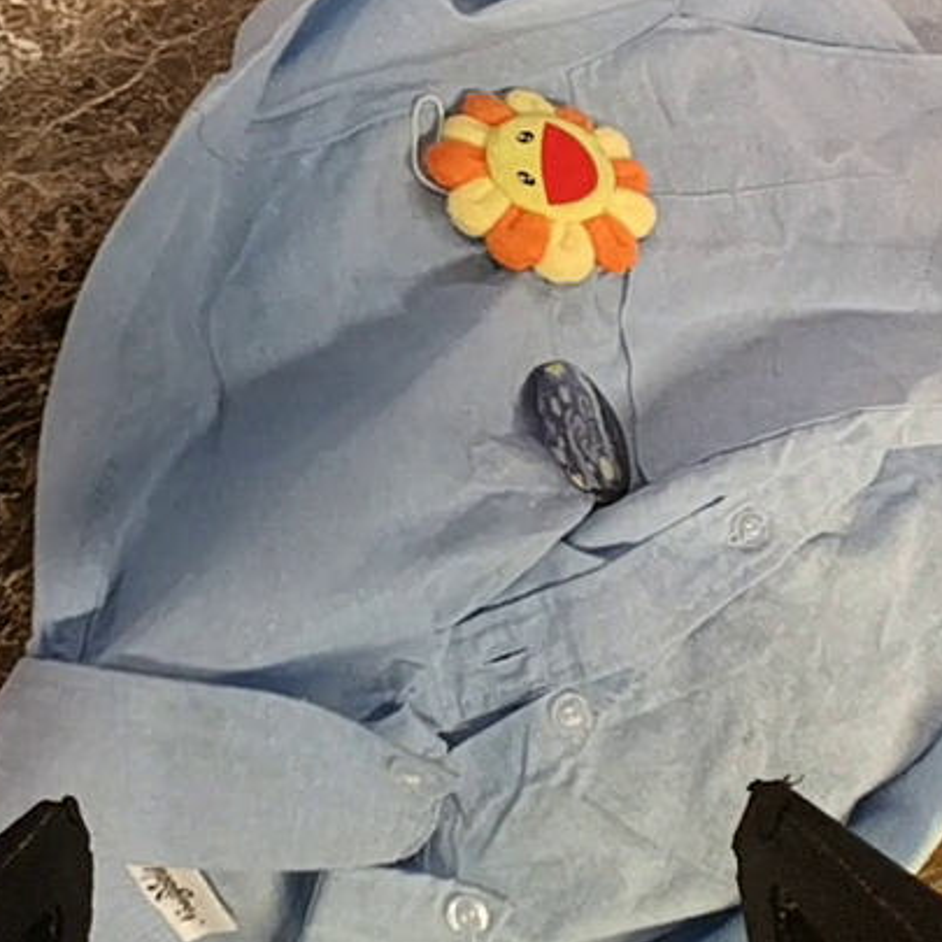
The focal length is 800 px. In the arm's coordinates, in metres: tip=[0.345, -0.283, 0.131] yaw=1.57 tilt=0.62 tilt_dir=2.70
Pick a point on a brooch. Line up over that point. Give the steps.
Brooch: pixel (545, 187)
Going straight down, the gripper lands at: (297, 730)
Error right in the picture ~ 0.075 m
Error up in the picture ~ 0.140 m
Picture right, in the arm's axes = (cos(yaw), sin(yaw)) = (cos(1.57), sin(1.57)) = (0.001, 1.000)
Picture up, in the arm's axes = (-sin(yaw), cos(yaw)) = (-1.000, 0.001)
Move = error right * picture right + error up * picture up = 0.075 * (0.001, 1.000) + 0.140 * (-1.000, 0.001) = (-0.140, 0.075) m
Target = tip + move = (0.345, -0.283) + (-0.140, 0.075) = (0.205, -0.208) m
Length of the move = sqrt((-0.140)**2 + 0.075**2) = 0.159 m
Lined up to begin with (within 0.02 m)? 0.159 >= 0.02, so no
